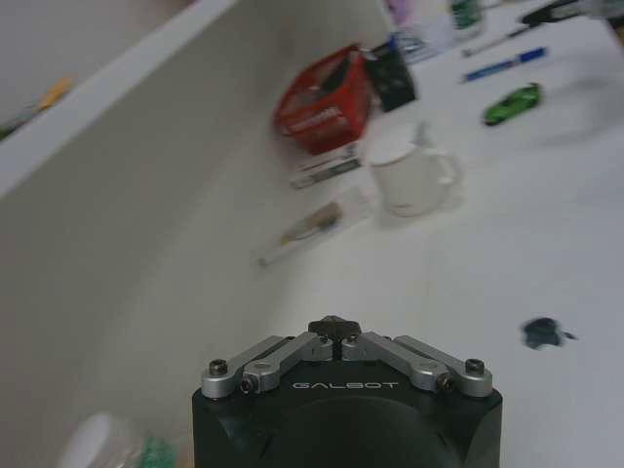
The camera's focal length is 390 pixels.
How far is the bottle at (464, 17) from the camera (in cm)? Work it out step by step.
True size ≈ 5.9 cm
Opposite edges: (453, 20), (482, 15)
Size in the image = √((482 - 453)² + (20 - 15)²) = 29 px
Distance = focal length · true size / size in the image = 390 · 5.9 / 29 = 79.3 cm
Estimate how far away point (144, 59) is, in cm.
27.0
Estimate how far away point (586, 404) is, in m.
0.276
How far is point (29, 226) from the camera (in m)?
0.401
